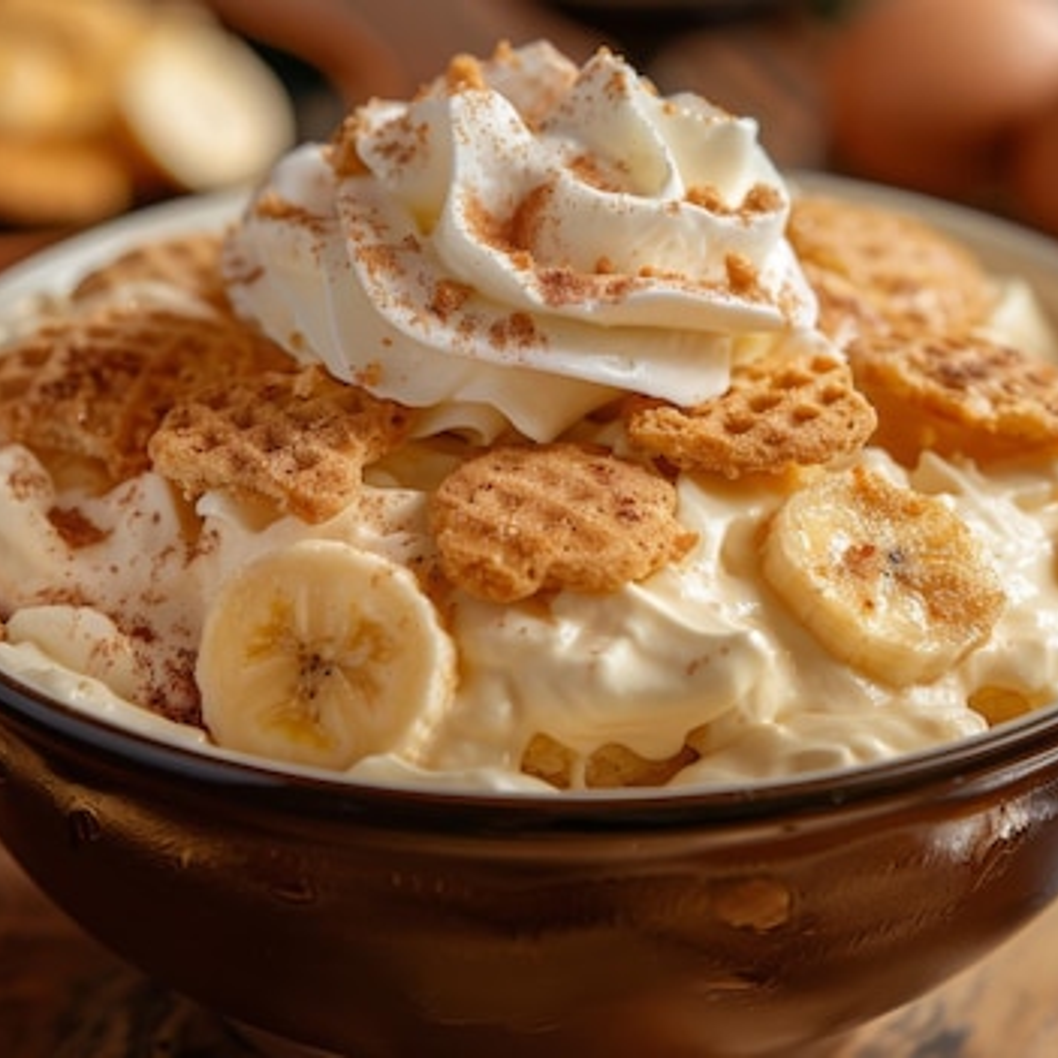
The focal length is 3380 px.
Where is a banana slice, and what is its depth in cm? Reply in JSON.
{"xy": [324, 658], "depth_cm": 36.2}
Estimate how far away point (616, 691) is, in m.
0.356
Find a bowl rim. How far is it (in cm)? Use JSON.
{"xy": [592, 812], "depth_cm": 33.9}
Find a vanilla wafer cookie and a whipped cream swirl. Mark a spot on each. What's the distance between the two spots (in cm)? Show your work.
Vanilla wafer cookie: at (110, 384), depth ≈ 40.0 cm
Whipped cream swirl: at (525, 248), depth ≈ 39.4 cm
Offset in the image plane ≈ 5.2 cm
Depth offset = 40.0 - 39.4 = 0.6 cm
Total distance = √(offset in the image plane² + depth offset²) = √(5.2² + 0.6²) = 5.2 cm
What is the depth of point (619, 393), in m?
0.390
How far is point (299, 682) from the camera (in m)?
0.362
